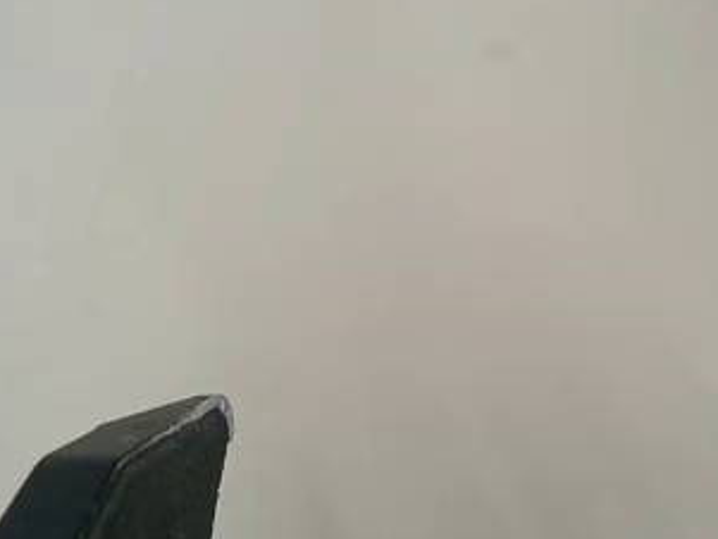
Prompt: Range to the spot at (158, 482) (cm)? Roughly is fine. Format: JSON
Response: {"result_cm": 8}

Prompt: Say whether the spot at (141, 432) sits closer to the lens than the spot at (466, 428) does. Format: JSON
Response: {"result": true}

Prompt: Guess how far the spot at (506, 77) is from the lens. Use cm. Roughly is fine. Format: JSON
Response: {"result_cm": 21}

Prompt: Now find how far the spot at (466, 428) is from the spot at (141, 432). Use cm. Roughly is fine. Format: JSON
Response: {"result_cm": 9}

